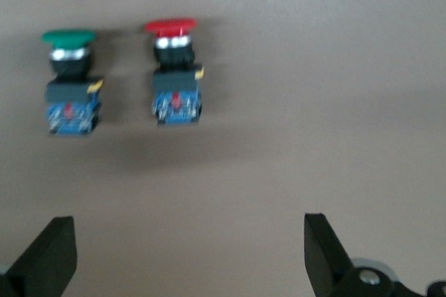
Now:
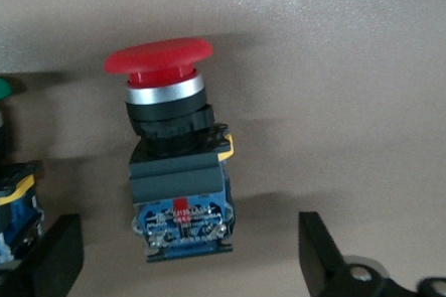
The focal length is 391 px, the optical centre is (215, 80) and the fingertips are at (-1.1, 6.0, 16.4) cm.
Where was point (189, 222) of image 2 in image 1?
[178, 105]
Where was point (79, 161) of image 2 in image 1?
[124, 78]
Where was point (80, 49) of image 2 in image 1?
[129, 20]
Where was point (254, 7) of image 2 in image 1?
[220, 5]
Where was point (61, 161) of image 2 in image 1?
[115, 77]
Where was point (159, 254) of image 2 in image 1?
[163, 120]
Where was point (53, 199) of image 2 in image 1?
[108, 97]
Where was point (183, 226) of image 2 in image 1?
[176, 107]
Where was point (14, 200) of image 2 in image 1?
[93, 92]
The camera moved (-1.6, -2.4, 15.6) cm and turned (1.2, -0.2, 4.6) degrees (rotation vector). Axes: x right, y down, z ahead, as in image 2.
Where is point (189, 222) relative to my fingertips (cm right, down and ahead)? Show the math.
Match in image 1: (178, 105)
Lens distortion: small
Without the rotation = (178, 105) rotated by (-1.2, 0.2, -4.6) degrees = (182, 116)
Shift in y = 116 - 222 = -106 px
Pixels from centre = 116 - 80 = 36 px
Depth = (focal length * move down - pixels from centre * move ahead) / shift = (391 * (-2.4) - 36 * 15.6) / (-106) = (-938.4 - 561.6) / (-106) = -1500 / (-106) = 14.2 cm
Right of the camera = (x - centre x) * depth / focal length = (189 - 215) * 14.2 / 391 = -0.9 cm
Down from the camera = (y - centre y) * depth / focal length = (222 - 80) * 14.2 / 391 = 5.2 cm
Offset = (right, down, depth) - fingertips = (-0.9, 5.2, 14.2) - (-1.1, 6.0, 16.4) = (0.2, -0.8, -2.2) cm
Is that point where the fingertips would close? maybe
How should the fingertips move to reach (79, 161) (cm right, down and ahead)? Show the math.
Match in image 1: (124, 78)
Lens distortion: small
Without the rotation = (124, 78) rotated by (-1.2, 0.2, -4.6) degrees = (126, 93)
Shift in y = 93 - 161 = -68 px
Pixels from centre = 93 - 80 = 13 px
Depth = (focal length * move down - pixels from centre * move ahead) / shift = (391 * (-2.4) - 13 * 15.6) / (-68) = (-938.4 - 202.8) / (-68) = -1141.2 / (-68) = 16.8 cm
Right of the camera = (x - centre x) * depth / focal length = (79 - 215) * 16.8 / 391 = -5.8 cm
Down from the camera = (y - centre y) * depth / focal length = (161 - 80) * 16.8 / 391 = 3.5 cm
Offset = (right, down, depth) - fingertips = (-5.8, 3.5, 16.8) - (-1.1, 6.0, 16.4) = (-4.7, -2.5, 0.4) cm
Is that point where the fingertips would close? no
